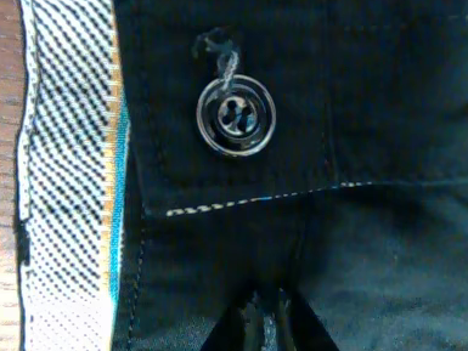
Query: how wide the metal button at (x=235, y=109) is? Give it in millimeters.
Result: 17 mm.
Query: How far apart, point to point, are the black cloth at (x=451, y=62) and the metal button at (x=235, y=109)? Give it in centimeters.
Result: 5 cm.
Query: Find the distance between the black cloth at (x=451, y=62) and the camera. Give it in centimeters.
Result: 10 cm.
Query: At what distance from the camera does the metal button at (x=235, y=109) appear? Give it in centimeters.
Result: 9 cm.
